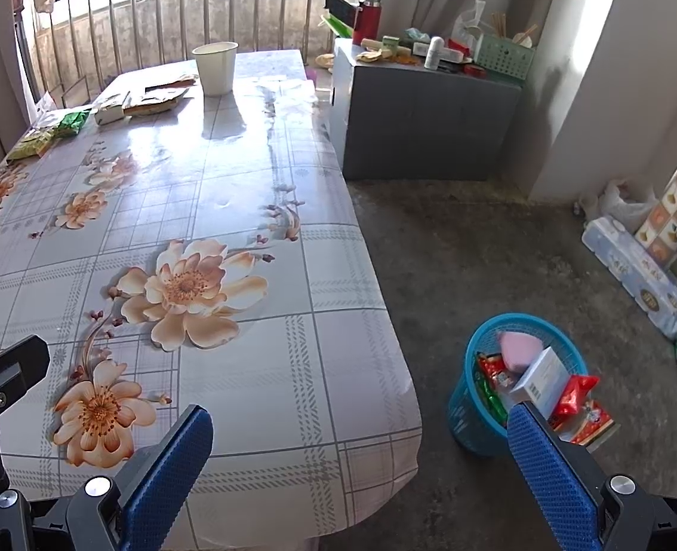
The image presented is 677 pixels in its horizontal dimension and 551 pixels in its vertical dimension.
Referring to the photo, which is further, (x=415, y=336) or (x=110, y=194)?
(x=415, y=336)

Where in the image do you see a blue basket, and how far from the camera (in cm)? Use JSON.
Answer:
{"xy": [521, 387], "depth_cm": 47.2}

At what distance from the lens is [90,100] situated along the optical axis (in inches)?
71.19

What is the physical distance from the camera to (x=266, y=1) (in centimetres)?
167.9

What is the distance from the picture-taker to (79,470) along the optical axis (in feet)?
0.577

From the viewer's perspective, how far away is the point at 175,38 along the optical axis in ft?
5.695

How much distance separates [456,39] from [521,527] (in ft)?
4.575

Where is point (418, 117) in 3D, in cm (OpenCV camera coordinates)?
(23.5, -48.6, 102.9)

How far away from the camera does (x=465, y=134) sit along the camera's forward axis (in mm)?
1087

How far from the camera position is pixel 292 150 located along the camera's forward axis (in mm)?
419

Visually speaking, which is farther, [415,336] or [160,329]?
[415,336]

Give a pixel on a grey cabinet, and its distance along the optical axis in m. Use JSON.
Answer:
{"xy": [422, 107], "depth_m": 1.000}

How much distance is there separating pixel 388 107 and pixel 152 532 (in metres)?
1.102

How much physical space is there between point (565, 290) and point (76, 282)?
45.23 inches

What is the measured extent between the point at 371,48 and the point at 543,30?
24.98 inches

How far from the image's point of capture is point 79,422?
19.7 cm

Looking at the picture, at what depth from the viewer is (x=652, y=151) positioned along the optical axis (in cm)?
103.4

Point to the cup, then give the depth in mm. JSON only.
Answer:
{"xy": [216, 67], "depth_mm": 501}

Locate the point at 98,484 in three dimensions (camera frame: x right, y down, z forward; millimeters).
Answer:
(-56, 46, 61)

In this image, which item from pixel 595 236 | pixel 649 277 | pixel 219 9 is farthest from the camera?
pixel 219 9
